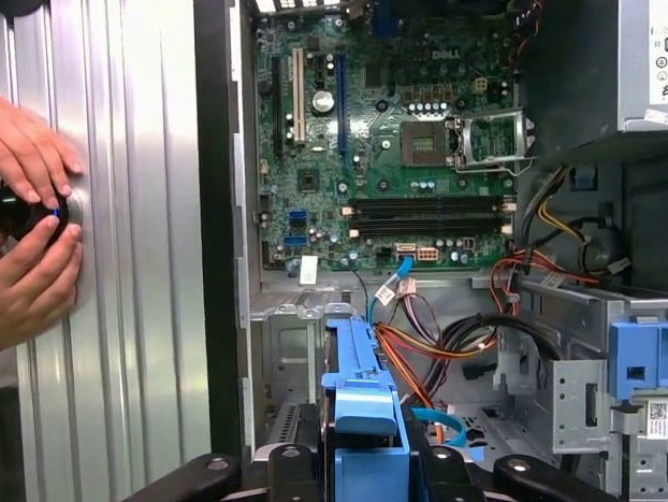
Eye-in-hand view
Operator: Would pixel (232, 474) be farther from the viewpoint than the blue rail seen at (361, 388)?
Robot: no
Operator: distance from the blue rail seen at (361, 388) to pixel (240, 309) in cm? Use a full sentence.
Robot: The estimated distance from pixel (240, 309) to the blue rail seen at (361, 388) is 15.5 centimetres.
Operator: What depth does the camera see pixel (53, 119) at in cm? Use a full sentence.
Robot: From where the picture was taken, pixel (53, 119) is about 43.5 centimetres away.
Operator: If I'm looking through this camera, how far away is pixel (132, 100) in cm? Use a full sentence.
Robot: The camera is separated from pixel (132, 100) by 43.3 centimetres.
